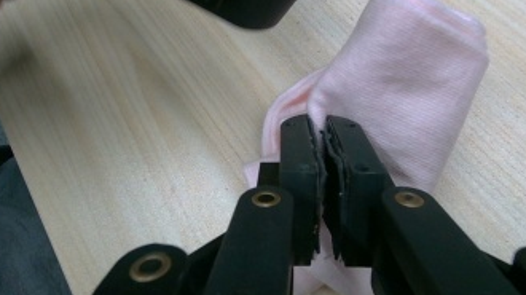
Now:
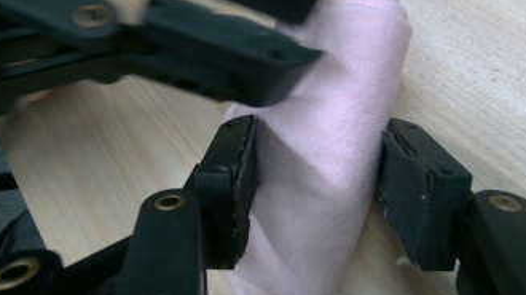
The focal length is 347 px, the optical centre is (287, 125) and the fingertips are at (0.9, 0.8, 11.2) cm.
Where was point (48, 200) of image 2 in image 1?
[47, 164]
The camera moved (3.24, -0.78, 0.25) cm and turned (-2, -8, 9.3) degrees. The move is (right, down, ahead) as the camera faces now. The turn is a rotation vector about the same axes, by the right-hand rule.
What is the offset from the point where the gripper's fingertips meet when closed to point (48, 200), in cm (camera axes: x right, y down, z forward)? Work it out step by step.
In image 1: (47, 164)
Lens distortion: small
Without the rotation = (47, 164) rotated by (2, 8, -9.3) degrees = (121, 181)
Parallax in x = 121 - 48 = 73 px
Pixels from centre = 121 - 287 = -166 px
Depth = (focal length · move right - pixels from centre · move ahead) / parallax = (347 · 3.24 - (-166) · 0.25) / 73 = (1124.28 - (-41.5)) / 73 = 1165.78 / 73 = 16.0 cm
Right of the camera = (x - centre x) · depth / focal length = (48 - 287) · 16.0 / 347 = -11.0 cm
Down from the camera = (y - centre y) · depth / focal length = (200 - 125) · 16.0 / 347 = 3.5 cm
From the fingertips = (right, down, depth) - fingertips = (-11.0, 3.5, 16.0) - (0.9, 0.8, 11.2) = (-11.9, 2.7, 4.8) cm
Between the fingers? no
